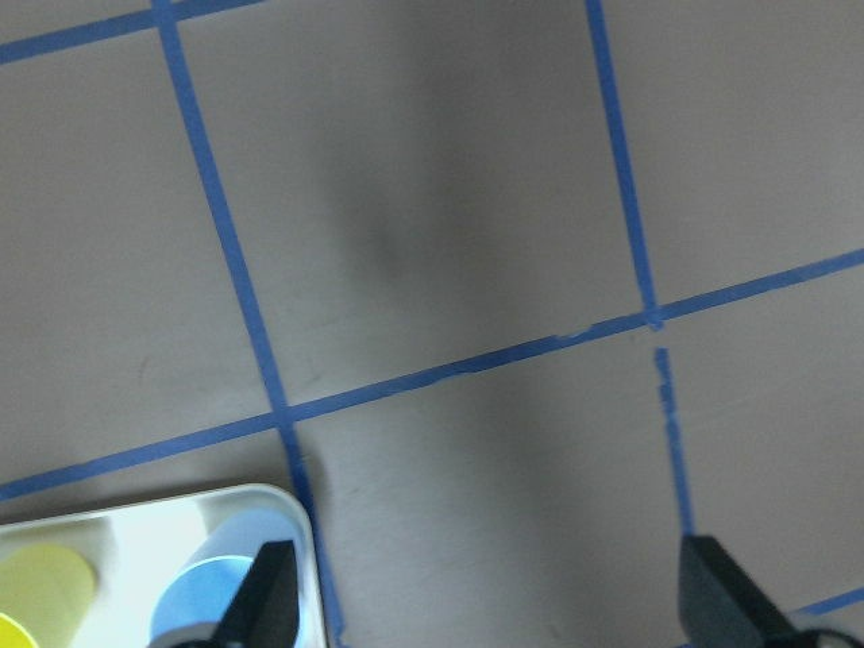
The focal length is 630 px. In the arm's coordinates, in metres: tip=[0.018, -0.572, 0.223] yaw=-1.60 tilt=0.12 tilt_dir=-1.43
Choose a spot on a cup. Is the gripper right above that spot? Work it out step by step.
Cup: pixel (46, 581)
Going straight down, the gripper lands at: (413, 385)
Error right in the image ≈ -0.210 m
Error up in the image ≈ -0.095 m
Image right, in the arm's axes = (cos(yaw), sin(yaw)) = (cos(-1.60), sin(-1.60)) = (-0.029, -1.000)
Image up, in the arm's axes = (-sin(yaw), cos(yaw)) = (1.000, -0.029)
Move = error right × image right + error up × image up = -0.210 × (-0.029, -1.000) + (-0.095) × (1.000, -0.029) = (-0.089, 0.213) m
New position = tip + move = (0.018, -0.572) + (-0.089, 0.213) = (-0.071, -0.359) m
Distance to move = √((-0.089)² + 0.213²) = 0.231 m
Lined up (within 0.02 m)? 0.231 ≥ 0.02, so no
